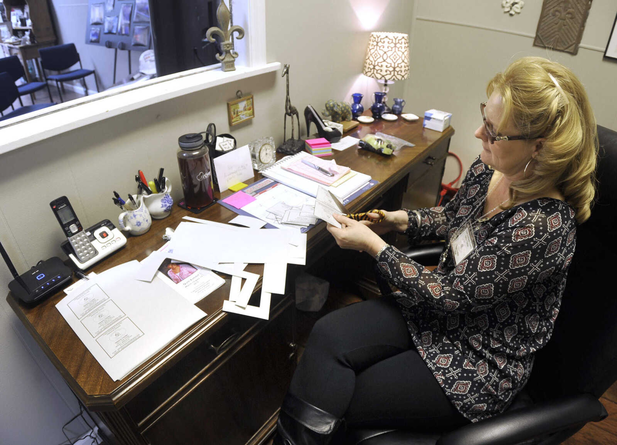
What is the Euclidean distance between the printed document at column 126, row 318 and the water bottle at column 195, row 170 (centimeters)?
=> about 40.0 centimeters
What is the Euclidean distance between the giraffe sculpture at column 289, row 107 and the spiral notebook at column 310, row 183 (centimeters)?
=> about 29.5 centimeters
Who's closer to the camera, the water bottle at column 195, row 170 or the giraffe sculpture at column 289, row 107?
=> the water bottle
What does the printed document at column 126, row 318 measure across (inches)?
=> about 8.8 inches
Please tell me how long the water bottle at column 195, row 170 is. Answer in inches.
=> about 7.2 inches
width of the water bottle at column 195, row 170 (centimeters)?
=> about 7.7 centimeters
